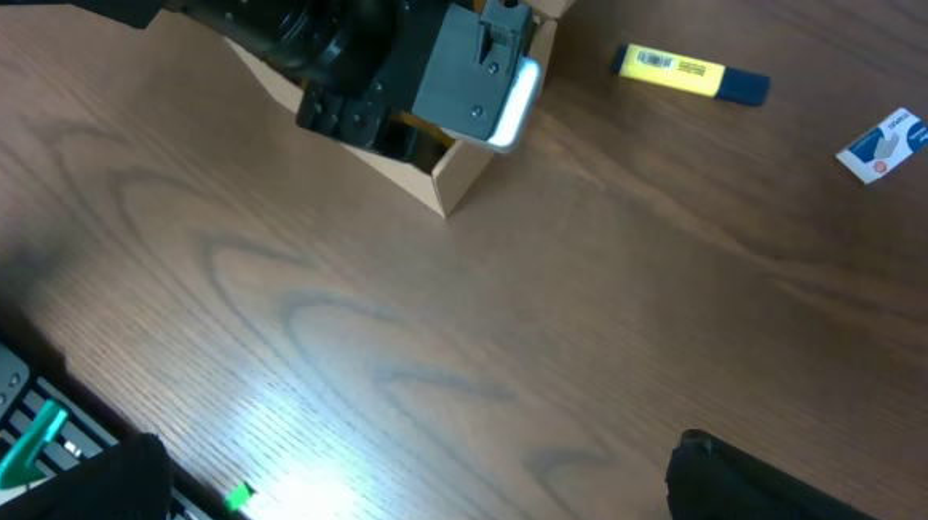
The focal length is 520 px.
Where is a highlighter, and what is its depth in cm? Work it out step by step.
Position in the image: (646, 64)
Opposite edges: (615, 57), (766, 92)
Apparent span = √((766 − 615)² + (92 − 57)²) = 155 px
Actual span ≈ 11.5 cm
Distance from the camera = focal length × actual span / apparent span = 520 × 11.5 / 155 = 38.6 cm
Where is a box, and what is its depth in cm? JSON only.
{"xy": [440, 185], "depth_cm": 35.6}
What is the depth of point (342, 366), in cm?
42.3
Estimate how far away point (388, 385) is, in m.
0.416
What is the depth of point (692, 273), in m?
0.396
